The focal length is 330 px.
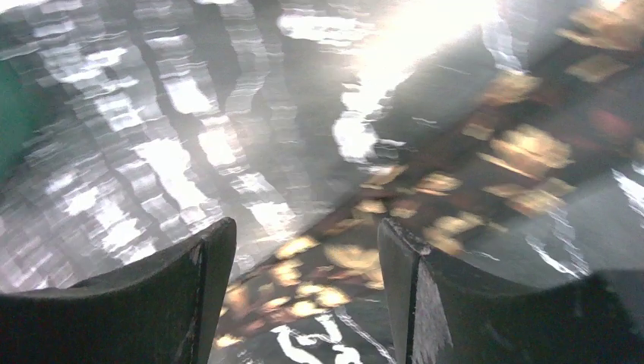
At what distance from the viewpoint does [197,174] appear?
26.3 centimetres

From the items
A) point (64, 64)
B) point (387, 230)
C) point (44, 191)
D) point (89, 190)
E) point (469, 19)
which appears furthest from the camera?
point (44, 191)

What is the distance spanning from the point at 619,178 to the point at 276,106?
195 mm

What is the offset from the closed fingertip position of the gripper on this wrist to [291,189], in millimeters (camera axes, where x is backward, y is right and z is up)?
(-87, -15, 14)

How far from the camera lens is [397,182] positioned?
20.4 centimetres

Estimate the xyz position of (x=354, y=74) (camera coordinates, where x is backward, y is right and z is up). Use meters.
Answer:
(-0.193, 0.019, 0.065)

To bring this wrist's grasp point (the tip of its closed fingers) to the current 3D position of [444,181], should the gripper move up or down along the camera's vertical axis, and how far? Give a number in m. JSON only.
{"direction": "up", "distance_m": 0.020}

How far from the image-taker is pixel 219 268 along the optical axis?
0.122 metres

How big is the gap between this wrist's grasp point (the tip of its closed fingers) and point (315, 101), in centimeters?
9.1

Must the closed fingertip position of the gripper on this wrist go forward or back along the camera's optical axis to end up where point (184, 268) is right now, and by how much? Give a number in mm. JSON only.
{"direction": "back", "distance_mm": 59}

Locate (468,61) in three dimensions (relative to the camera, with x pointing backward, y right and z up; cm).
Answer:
(-17.0, 7.6, 6.4)

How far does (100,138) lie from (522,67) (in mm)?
322

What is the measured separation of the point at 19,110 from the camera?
0.263 m

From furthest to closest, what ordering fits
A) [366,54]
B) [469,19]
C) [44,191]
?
1. [44,191]
2. [366,54]
3. [469,19]

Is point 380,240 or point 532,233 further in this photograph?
point 532,233

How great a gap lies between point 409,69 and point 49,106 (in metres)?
0.308

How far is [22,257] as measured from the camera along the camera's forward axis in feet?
1.360

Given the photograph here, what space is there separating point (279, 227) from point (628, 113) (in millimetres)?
213

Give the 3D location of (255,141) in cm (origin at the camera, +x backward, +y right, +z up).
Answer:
(-23.3, -4.7, 3.1)

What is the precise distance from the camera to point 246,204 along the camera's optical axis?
0.256m

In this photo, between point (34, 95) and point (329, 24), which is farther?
point (34, 95)

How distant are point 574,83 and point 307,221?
0.174m

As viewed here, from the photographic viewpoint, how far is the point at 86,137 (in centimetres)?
29.4

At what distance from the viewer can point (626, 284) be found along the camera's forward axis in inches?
1.32

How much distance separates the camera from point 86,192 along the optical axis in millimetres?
322

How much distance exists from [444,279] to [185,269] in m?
0.068
